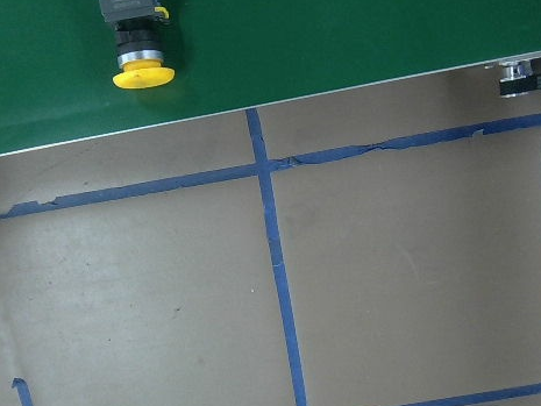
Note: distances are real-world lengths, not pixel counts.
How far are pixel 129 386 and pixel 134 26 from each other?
0.310 meters

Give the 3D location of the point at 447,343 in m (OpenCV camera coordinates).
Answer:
(0.157, 0.125, 0.478)

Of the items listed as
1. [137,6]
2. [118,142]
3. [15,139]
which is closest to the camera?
[137,6]

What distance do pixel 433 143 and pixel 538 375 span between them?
23.4 cm

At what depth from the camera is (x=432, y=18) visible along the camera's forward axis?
0.363 meters

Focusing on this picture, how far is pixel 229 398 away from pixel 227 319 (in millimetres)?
76

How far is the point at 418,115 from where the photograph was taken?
1.456 feet

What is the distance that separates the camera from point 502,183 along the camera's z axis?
45.5cm

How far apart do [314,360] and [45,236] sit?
25.6 cm

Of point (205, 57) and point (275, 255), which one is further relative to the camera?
point (275, 255)

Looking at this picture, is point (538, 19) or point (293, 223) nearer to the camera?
point (538, 19)

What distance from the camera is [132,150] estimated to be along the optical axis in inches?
17.46

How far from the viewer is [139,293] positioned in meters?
0.465

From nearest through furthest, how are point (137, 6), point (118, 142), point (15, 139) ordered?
1. point (137, 6)
2. point (15, 139)
3. point (118, 142)

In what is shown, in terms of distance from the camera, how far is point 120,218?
453mm

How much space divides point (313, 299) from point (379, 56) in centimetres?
21.2

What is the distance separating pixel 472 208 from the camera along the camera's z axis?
0.458 m

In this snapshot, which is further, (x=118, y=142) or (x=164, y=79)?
(x=118, y=142)

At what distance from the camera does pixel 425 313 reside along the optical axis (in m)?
0.473

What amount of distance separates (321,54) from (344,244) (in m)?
0.168

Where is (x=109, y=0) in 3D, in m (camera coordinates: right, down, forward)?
(-0.101, -0.127, 0.345)

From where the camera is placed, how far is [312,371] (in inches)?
18.90

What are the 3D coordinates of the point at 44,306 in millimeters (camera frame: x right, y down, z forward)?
(-197, 90, 465)
